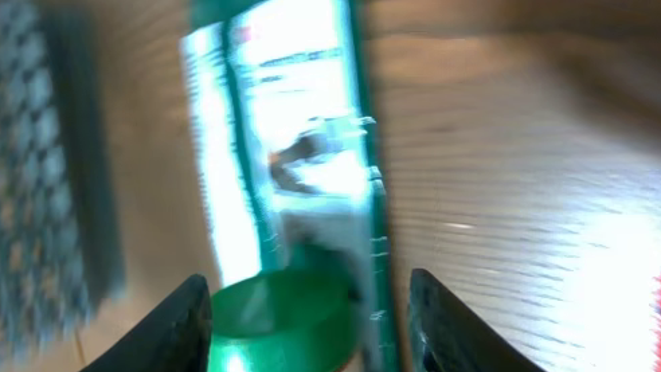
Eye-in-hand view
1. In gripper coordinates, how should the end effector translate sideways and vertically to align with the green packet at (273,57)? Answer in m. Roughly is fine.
0.01 meters to the left / 0.03 meters up.
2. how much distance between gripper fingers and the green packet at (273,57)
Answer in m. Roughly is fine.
Roughly 0.13 meters.
